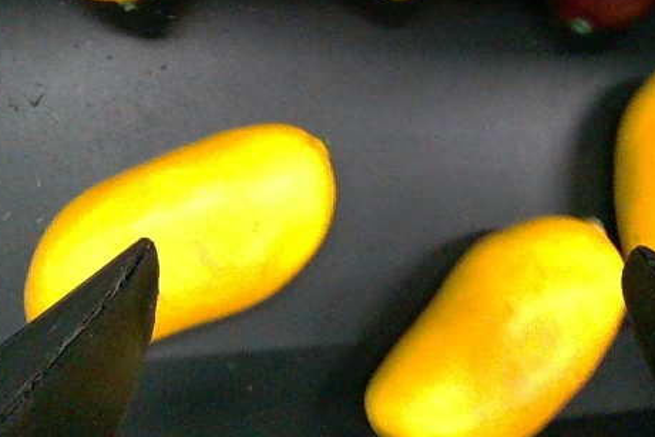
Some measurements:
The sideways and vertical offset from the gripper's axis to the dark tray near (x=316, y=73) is 0.8 in left and 1.3 in down.
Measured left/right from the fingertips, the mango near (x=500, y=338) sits 1.9 in right.
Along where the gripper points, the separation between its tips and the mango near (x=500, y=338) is 2.5 in.
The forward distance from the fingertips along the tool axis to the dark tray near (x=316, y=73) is 6.3 in.
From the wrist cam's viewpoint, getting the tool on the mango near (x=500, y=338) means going down.
